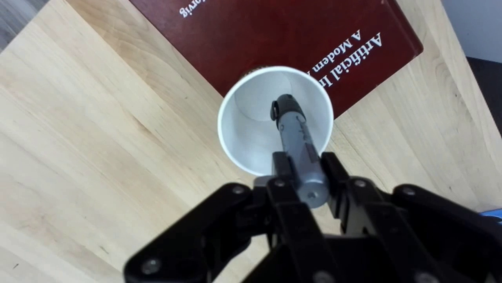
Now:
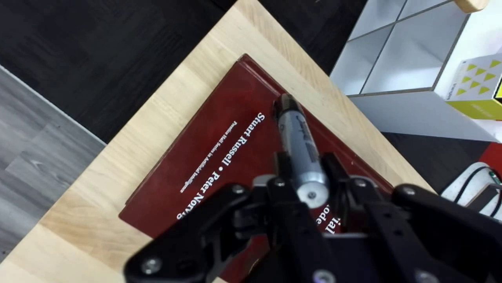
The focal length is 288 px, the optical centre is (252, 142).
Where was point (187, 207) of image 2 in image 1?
[190, 3]
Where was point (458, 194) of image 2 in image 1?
out of view
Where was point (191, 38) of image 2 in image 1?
out of view
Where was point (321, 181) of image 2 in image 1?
moved
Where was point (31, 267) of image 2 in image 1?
[52, 34]
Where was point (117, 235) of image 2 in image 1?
[126, 26]
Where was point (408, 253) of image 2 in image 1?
on the gripper
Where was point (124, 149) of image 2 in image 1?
out of view
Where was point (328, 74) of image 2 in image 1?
out of view
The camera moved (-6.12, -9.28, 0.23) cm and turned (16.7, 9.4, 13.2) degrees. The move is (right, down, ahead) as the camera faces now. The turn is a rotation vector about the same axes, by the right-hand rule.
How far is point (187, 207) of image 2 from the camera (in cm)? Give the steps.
In image 1: (190, 3)
Lens distortion: small
Corrected for the turn = (190, 3) rotated by (-16.7, -9.4, -13.2) degrees = (126, 113)
Parallax in y = 113 - 207 = -94 px
Pixels from centre = 113 - 142 = -29 px
Depth = (focal length * move down - pixels from centre * move ahead) / parallax = (288 * (-9.28) - (-29) * 0.23) / (-94) = (-2672.64 - (-6.67)) / (-94) = -2665.97 / (-94) = 28.4 cm
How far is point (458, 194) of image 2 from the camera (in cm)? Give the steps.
In image 1: out of view, so can't triangulate
Depth by eye ≈ 161.0 cm
